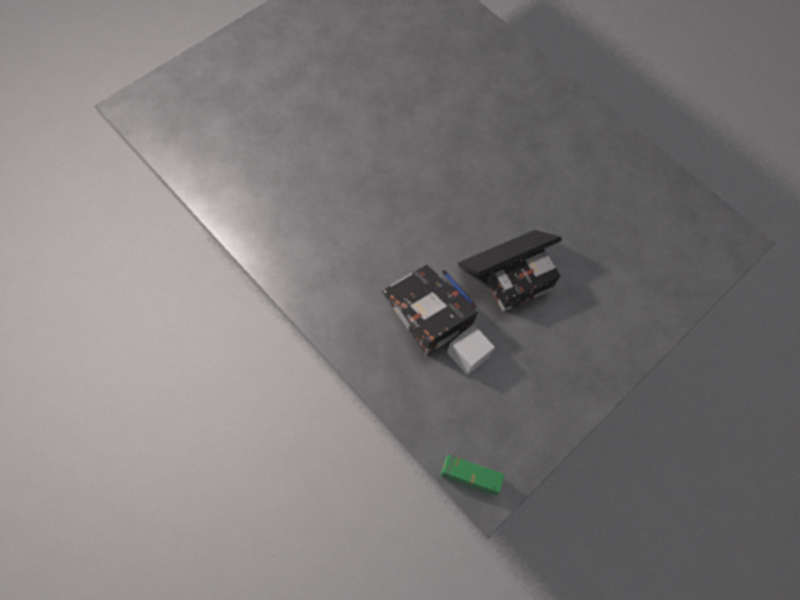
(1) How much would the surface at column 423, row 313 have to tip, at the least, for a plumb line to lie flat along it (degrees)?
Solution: 63
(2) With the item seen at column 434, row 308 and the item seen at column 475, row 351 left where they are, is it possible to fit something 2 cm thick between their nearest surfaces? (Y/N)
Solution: N
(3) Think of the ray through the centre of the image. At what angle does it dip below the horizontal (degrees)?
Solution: 67
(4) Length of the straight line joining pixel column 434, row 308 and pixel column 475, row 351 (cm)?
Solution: 10
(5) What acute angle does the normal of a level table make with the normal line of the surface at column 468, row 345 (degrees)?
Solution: 0
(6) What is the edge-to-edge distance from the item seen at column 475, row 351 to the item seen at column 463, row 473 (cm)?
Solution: 15
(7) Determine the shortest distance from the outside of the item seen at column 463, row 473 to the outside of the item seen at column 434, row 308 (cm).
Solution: 18
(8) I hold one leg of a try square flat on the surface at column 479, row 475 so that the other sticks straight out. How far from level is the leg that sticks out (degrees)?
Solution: 90
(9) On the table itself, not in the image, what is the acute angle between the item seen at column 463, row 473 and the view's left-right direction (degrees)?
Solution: 19
